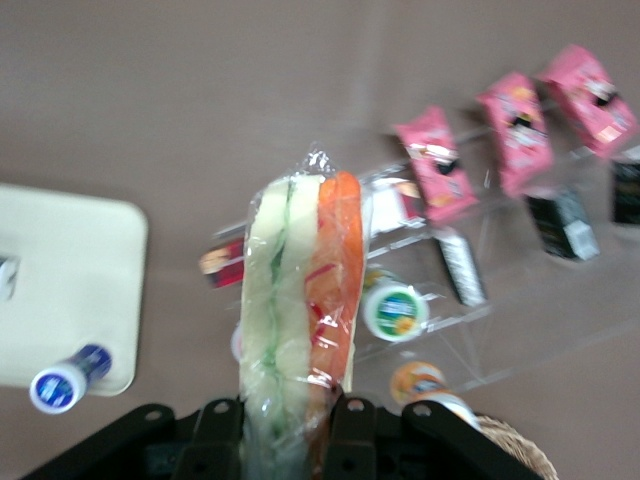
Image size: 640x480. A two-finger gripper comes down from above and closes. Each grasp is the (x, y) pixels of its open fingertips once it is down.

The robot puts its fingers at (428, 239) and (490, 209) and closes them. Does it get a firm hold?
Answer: No

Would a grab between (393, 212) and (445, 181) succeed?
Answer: No

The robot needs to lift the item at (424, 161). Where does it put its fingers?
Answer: [[399, 187], [462, 153]]

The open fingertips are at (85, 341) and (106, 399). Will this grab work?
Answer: No

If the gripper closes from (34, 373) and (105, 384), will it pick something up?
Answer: Yes

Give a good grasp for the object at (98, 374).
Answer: [[50, 356], [90, 402]]

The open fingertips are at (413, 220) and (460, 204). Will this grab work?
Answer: No

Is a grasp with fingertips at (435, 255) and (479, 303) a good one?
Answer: No

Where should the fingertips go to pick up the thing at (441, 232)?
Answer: [[429, 271], [476, 255]]

